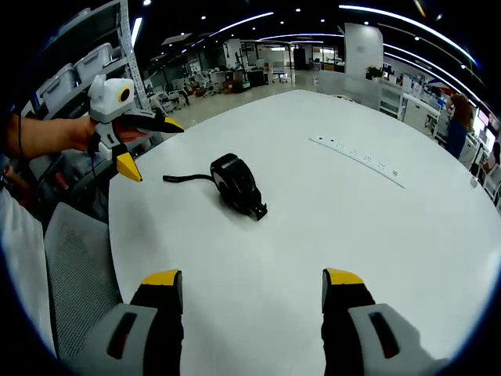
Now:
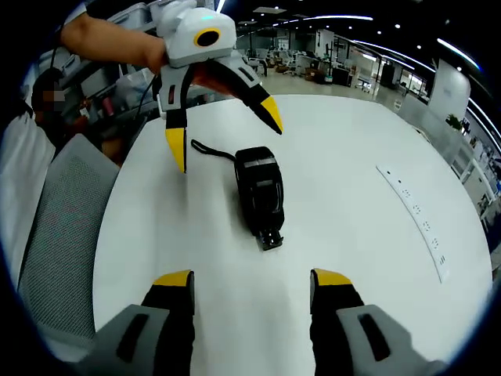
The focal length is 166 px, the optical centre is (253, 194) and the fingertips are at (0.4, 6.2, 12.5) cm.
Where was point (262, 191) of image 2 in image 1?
[241, 179]
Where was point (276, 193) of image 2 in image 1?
[249, 177]
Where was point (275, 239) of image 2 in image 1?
[261, 209]
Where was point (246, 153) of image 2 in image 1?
[219, 161]
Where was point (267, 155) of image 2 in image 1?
[233, 157]
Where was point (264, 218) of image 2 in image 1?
[248, 198]
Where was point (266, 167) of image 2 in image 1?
[236, 163]
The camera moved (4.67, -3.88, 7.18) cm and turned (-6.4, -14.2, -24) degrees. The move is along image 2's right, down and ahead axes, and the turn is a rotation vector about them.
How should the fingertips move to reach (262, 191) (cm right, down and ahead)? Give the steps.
In image 1: (241, 179)
Lens distortion: small
Without the rotation = (241, 179) rotated by (6.4, 14.2, 24) degrees = (293, 165)
Parallax in x = 293 − 262 = 31 px
Pixels from centre = 293 − 253 = 40 px
Depth = (focal length × move right − pixels from centre × move ahead) ÷ parallax = (166 × 4.67 − 40 × 7.18) ÷ 31 = (775.22 − 287.2) ÷ 31 = 488.02 ÷ 31 = 15.7 cm
Right of the camera = (x − centre x) × depth ÷ focal length = (262 − 253) × 15.7 ÷ 166 = 0.9 cm
Down from the camera = (y − centre y) × depth ÷ focal length = (191 − 194) × 15.7 ÷ 166 = -0.3 cm
Offset = (right, down, depth) − fingertips = (0.9, -0.3, 15.7) − (0.4, 6.2, 12.5) = (0.5, -6.5, 3.2) cm
Would the fingertips close on that exact spot? no
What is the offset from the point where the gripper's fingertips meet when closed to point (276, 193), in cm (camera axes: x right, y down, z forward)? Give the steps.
In image 1: (249, 177)
Lens distortion: small
Without the rotation = (249, 177) rotated by (6.4, 14.2, 24) degrees = (302, 166)
Parallax in y = 166 − 193 = -27 px
Pixels from centre = 166 − 194 = -28 px
Depth = (focal length × move down − pixels from centre × move ahead) ÷ parallax = (166 × (-3.88) − (-28) × 7.18) ÷ (-27) = (-644.08 − (-201.04)) ÷ (-27) = -443.04 ÷ (-27) = 16.4 cm
Right of the camera = (x − centre x) × depth ÷ focal length = (276 − 253) × 16.4 ÷ 166 = 2.3 cm
Down from the camera = (y − centre y) × depth ÷ focal length = (193 − 194) × 16.4 ÷ 166 = -0.1 cm
Offset = (right, down, depth) − fingertips = (2.3, -0.1, 16.4) − (0.4, 6.2, 12.5) = (1.9, -6.3, 3.9) cm
Would the fingertips close on that exact spot? no
